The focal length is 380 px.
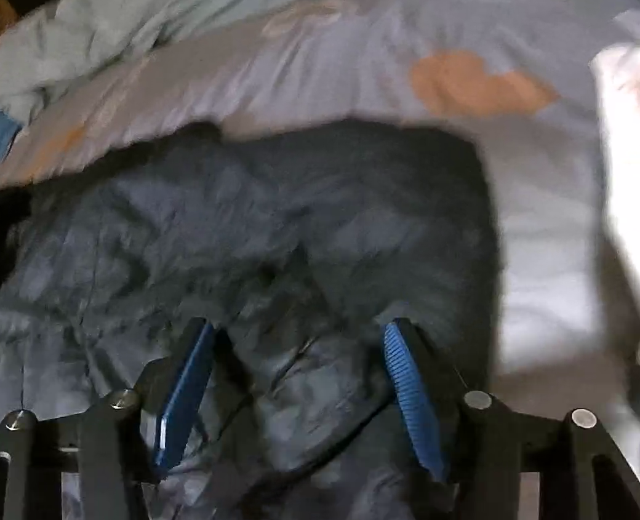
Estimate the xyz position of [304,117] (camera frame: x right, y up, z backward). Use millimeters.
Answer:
(-13, 123, -310)

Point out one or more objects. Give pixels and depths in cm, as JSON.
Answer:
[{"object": "pale lilac bed sheet", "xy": [364, 60], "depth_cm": 34.0}]

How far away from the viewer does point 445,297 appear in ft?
0.449

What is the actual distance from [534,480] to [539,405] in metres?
0.033

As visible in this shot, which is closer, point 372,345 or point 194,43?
point 372,345

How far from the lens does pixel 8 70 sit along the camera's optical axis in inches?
20.86

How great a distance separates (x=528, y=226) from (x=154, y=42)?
0.674 metres

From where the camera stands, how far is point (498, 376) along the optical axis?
150 millimetres

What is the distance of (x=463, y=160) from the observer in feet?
0.573

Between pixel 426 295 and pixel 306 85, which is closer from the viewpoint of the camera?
pixel 426 295

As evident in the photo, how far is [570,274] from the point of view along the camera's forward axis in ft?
0.535

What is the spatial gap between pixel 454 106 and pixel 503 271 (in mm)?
152

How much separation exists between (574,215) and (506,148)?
69 mm

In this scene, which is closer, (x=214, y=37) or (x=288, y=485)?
(x=288, y=485)

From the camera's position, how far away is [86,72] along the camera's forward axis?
59.8 cm

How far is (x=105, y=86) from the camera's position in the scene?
0.546 m

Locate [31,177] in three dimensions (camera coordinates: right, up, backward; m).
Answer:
(-0.422, 0.112, -0.427)

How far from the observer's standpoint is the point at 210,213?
202mm
